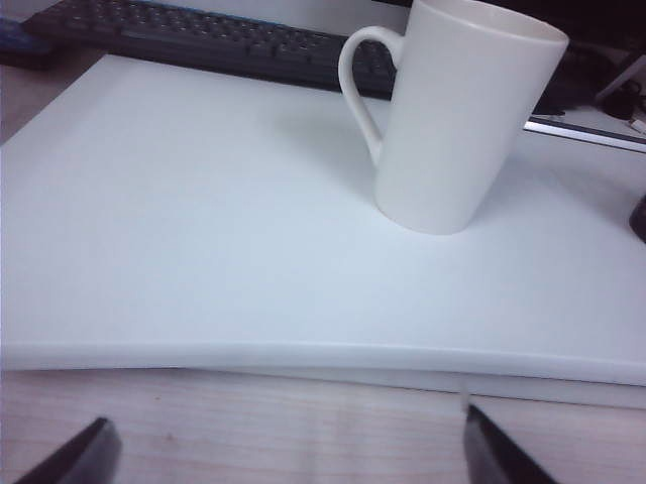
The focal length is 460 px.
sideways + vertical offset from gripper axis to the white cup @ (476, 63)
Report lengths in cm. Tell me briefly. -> About 7.8 centimeters to the right and 4.7 centimeters up.
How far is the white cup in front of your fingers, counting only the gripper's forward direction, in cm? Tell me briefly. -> Close to 17.5 centimeters.
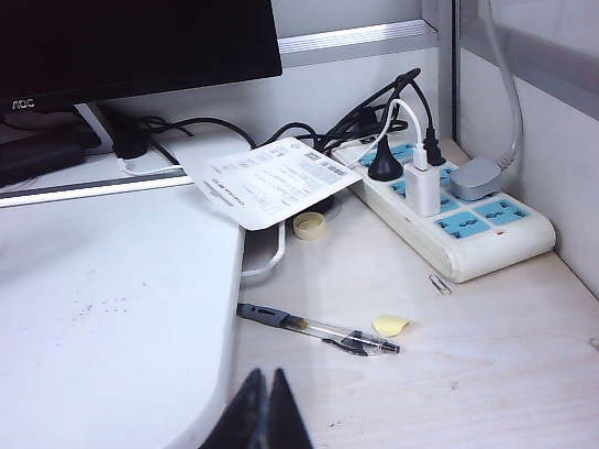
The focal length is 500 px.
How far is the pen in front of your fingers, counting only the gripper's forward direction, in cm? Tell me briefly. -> Close to 18.4 centimeters.
